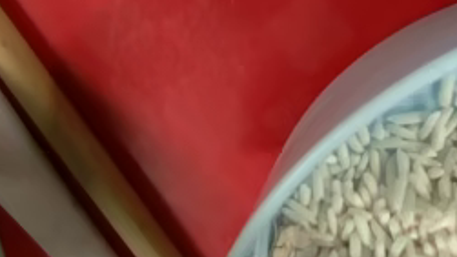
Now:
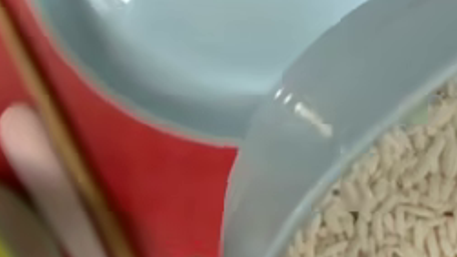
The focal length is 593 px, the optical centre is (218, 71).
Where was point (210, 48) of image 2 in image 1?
out of view
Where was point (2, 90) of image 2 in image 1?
out of view
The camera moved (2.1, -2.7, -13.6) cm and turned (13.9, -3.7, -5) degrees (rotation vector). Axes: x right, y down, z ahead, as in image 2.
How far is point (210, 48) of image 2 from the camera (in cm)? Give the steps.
Same point in image 1: out of view, so can't triangulate
Depth by eye ≈ 22.8 cm
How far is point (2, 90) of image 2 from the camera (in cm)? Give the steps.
Same point in image 1: out of view, so can't triangulate
Depth by eye ≈ 25.4 cm
